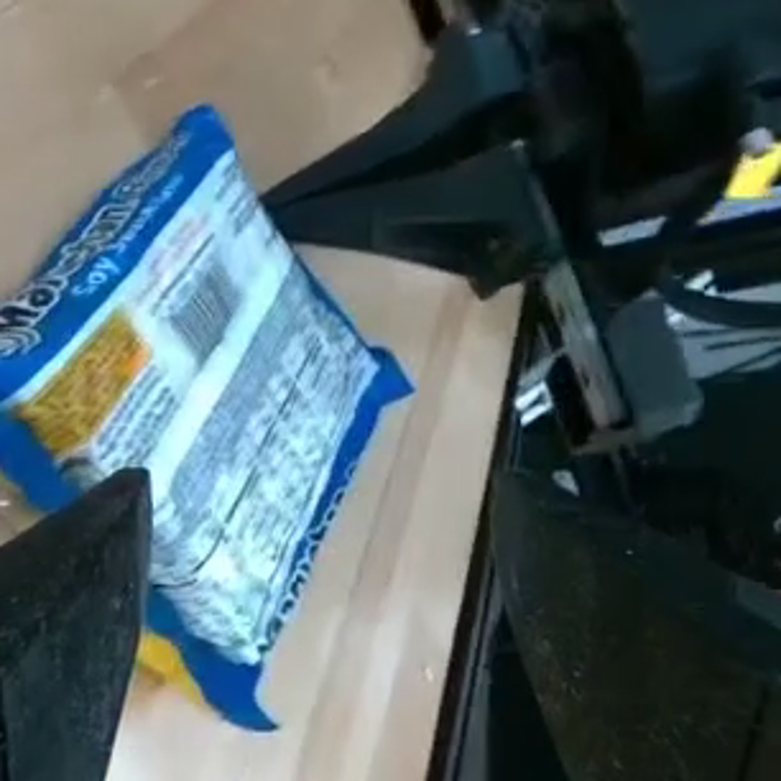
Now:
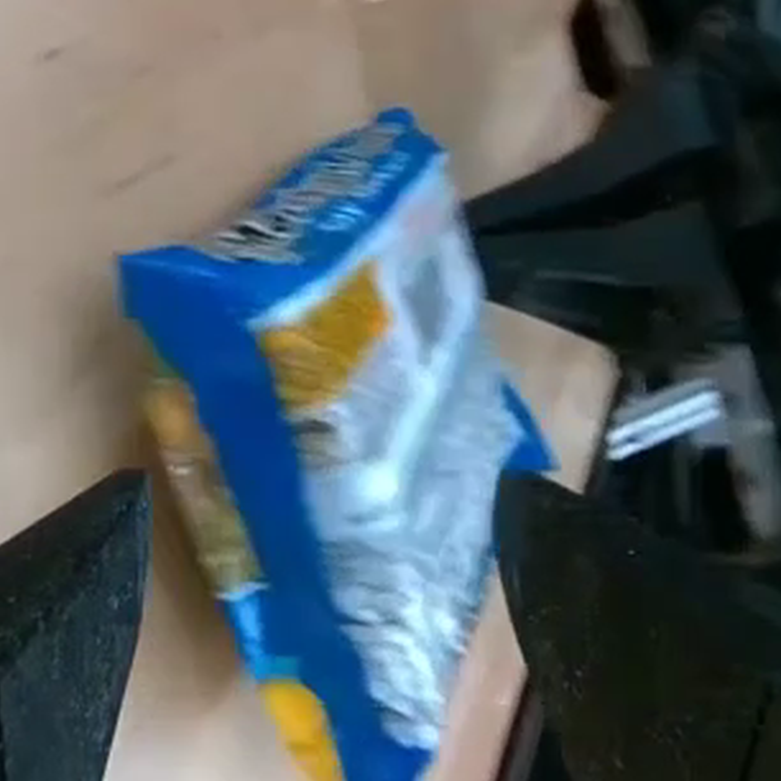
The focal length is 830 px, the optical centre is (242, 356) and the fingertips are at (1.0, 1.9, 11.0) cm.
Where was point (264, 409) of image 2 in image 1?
[40, 457]
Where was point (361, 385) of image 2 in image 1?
[114, 421]
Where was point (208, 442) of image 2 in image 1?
[13, 483]
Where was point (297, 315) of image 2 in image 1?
[39, 389]
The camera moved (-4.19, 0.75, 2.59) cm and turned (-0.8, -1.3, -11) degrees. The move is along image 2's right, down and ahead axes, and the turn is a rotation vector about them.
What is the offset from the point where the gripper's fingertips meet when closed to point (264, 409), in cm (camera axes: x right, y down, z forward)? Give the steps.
In image 1: (40, 457)
Lens distortion: small
Corrected for the turn = (40, 457) rotated by (0.8, 1.3, 11) degrees = (46, 407)
Disparity in x = 46 - 264 = -218 px
Pixels from centre = 46 - 242 = -196 px
Depth = (focal length · move right - pixels from centre · move ahead) / disparity = (830 · (-4.19) - (-196) · 2.59) / (-218) = (-3477.7 - (-507.64)) / (-218) = -2970.06 / (-218) = 13.6 cm
Right of the camera = (x - centre x) · depth / focal length = (264 - 242) · 13.6 / 830 = 0.4 cm
Down from the camera = (y - centre y) · depth / focal length = (409 - 356) · 13.6 / 830 = 0.9 cm
Offset = (right, down, depth) - fingertips = (0.4, 0.9, 13.6) - (1.0, 1.9, 11.0) = (-0.6, -1.0, 2.6) cm
Would closing now pinch that exact spot? no
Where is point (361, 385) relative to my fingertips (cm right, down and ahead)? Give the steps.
In image 1: (114, 421)
Lens distortion: small
Corrected for the turn = (114, 421) rotated by (0.8, 1.3, 11) degrees = (124, 386)
Disparity in x = 124 - 361 = -237 px
Pixels from centre = 124 - 242 = -118 px
Depth = (focal length · move right - pixels from centre · move ahead) / disparity = (830 · (-4.19) - (-118) · 2.59) / (-237) = (-3477.7 - (-305.62)) / (-237) = -3172.08 / (-237) = 13.4 cm
Right of the camera = (x - centre x) · depth / focal length = (361 - 242) · 13.4 / 830 = 1.9 cm
Down from the camera = (y - centre y) · depth / focal length = (385 - 356) · 13.4 / 830 = 0.5 cm
Offset = (right, down, depth) - fingertips = (1.9, 0.5, 13.4) - (1.0, 1.9, 11.0) = (0.9, -1.4, 2.4) cm
Would closing now pinch that exact spot? no
